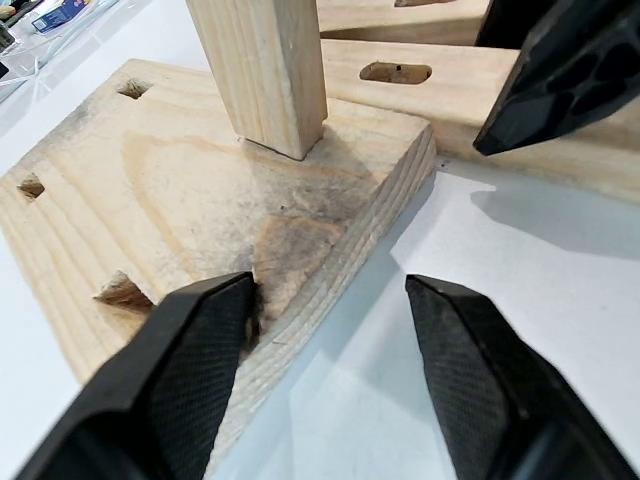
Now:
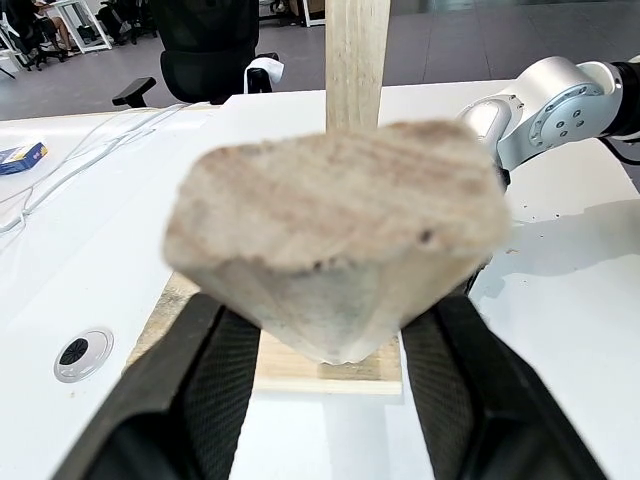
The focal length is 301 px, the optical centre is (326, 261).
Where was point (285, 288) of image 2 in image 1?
moved
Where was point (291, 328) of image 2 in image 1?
moved
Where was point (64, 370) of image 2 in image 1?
out of view
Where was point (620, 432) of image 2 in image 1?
out of view
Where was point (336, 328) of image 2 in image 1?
moved
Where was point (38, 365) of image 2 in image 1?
out of view
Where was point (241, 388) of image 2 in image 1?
on the gripper
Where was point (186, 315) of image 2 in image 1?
on the gripper
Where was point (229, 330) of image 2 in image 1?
on the gripper
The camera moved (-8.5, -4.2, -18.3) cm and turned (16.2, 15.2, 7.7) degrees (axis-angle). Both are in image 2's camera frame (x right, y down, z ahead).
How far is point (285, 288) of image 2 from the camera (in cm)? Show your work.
Match in image 1: it moved, so can't triangulate
Depth: about 5.9 cm
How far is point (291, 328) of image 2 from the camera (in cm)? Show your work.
Match in image 1: it moved, so can't triangulate
Depth: about 7.6 cm
